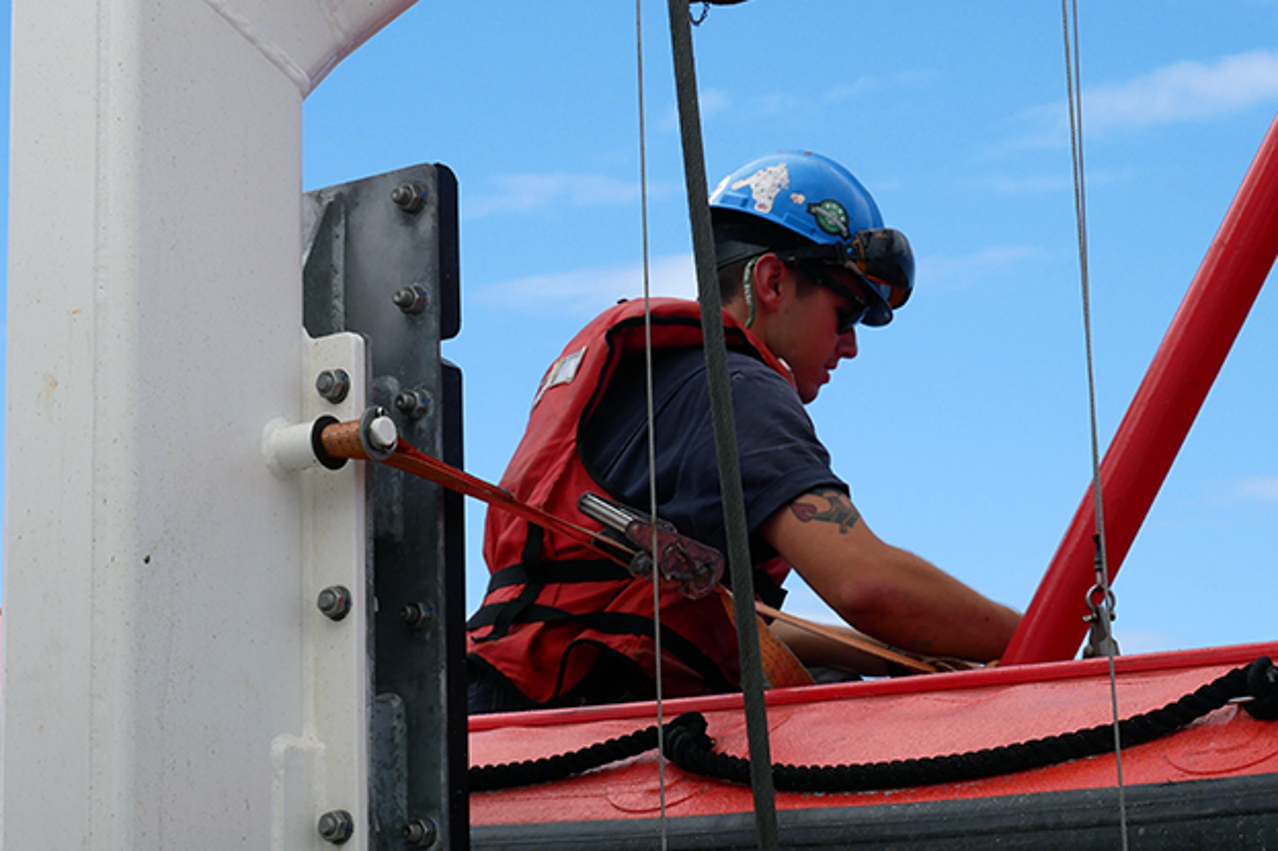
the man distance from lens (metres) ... 4.1
